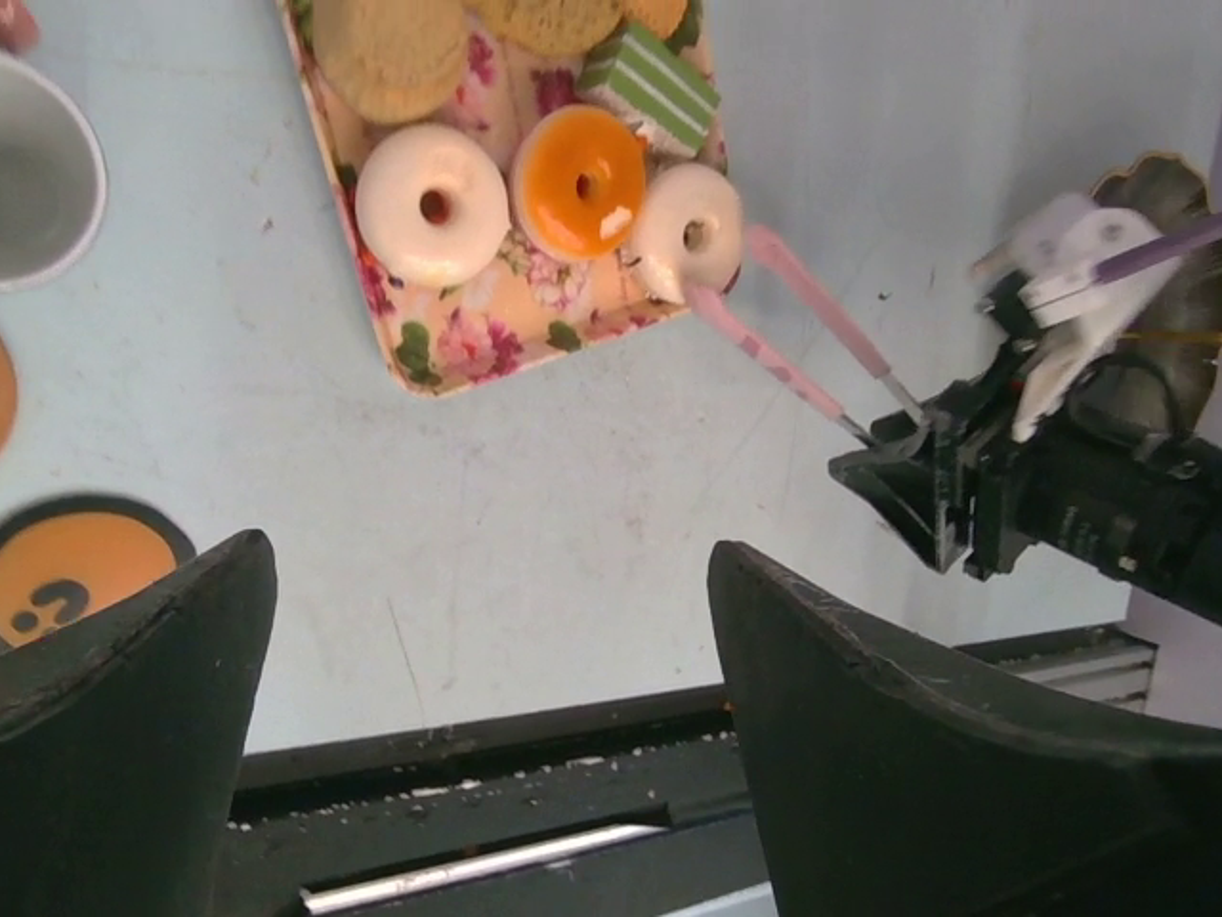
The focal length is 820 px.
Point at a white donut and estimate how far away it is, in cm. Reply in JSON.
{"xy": [428, 170], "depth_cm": 35.0}
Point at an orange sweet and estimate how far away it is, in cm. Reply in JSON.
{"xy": [579, 161], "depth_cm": 37.6}
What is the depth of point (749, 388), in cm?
49.2
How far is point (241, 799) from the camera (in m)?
0.397
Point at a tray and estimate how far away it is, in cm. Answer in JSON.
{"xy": [535, 310], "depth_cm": 41.7}
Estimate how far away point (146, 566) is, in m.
0.357
